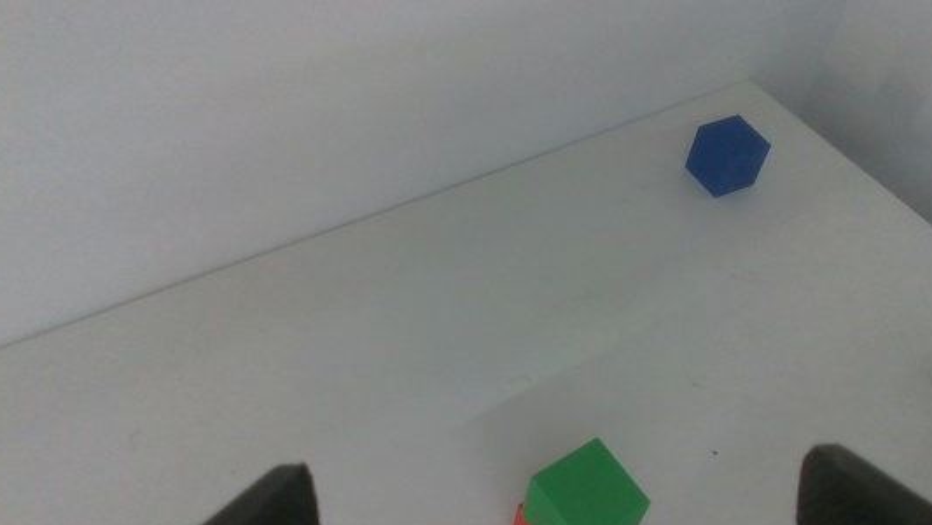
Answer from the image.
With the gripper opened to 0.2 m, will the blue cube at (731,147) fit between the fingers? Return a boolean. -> true
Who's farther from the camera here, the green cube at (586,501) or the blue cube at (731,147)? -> blue cube
